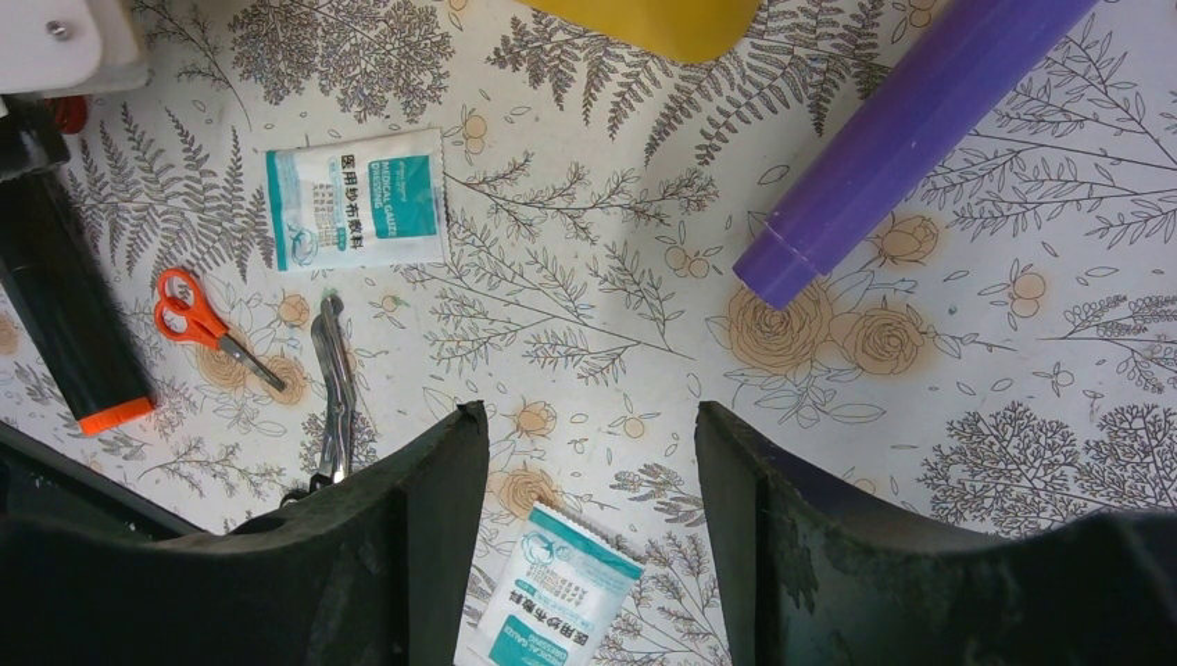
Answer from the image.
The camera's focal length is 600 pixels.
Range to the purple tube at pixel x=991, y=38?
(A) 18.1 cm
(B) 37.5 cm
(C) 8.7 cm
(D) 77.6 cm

(A) 18.1 cm

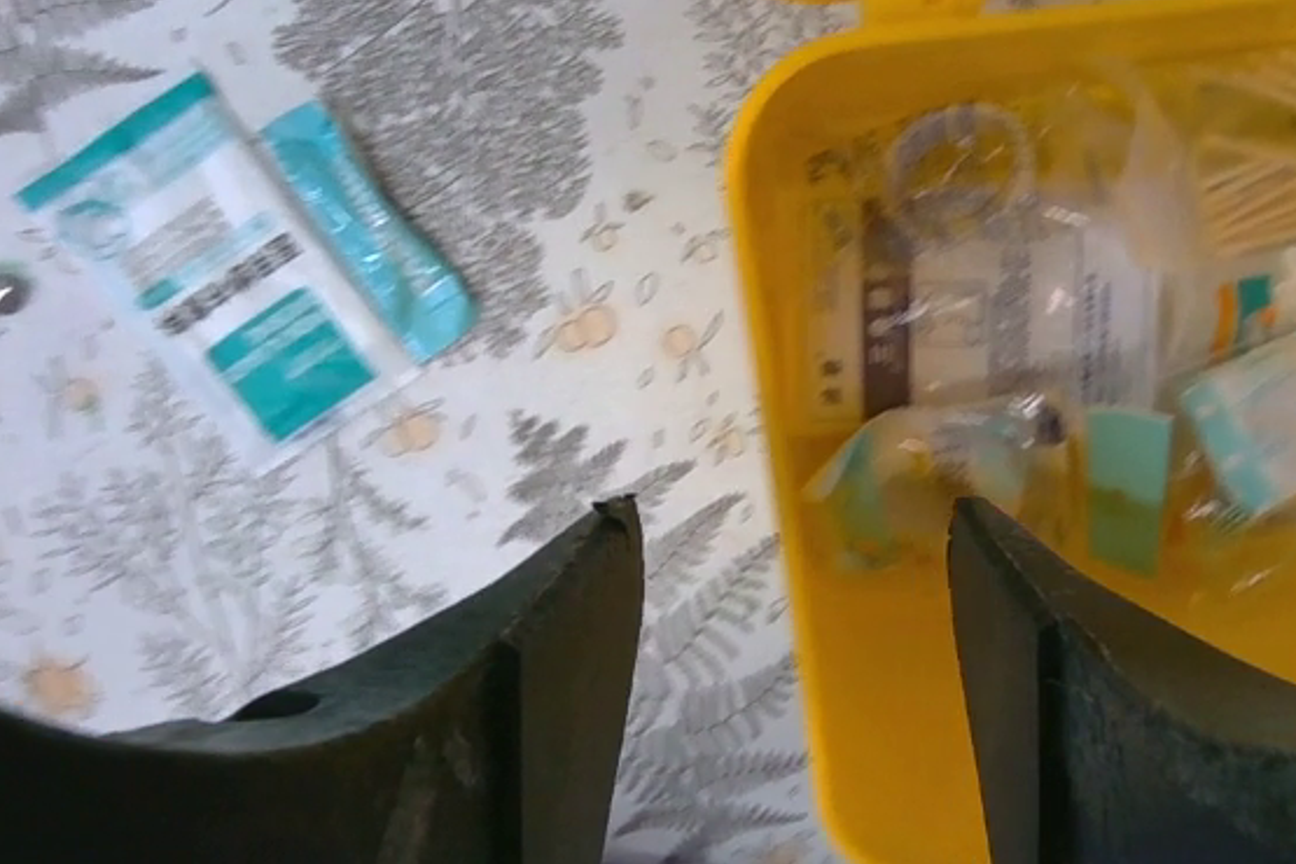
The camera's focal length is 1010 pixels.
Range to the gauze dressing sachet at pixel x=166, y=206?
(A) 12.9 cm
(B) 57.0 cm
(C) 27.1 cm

(C) 27.1 cm

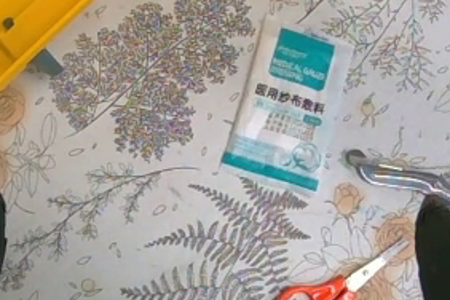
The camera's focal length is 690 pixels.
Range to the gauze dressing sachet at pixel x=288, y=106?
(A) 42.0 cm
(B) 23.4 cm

(A) 42.0 cm

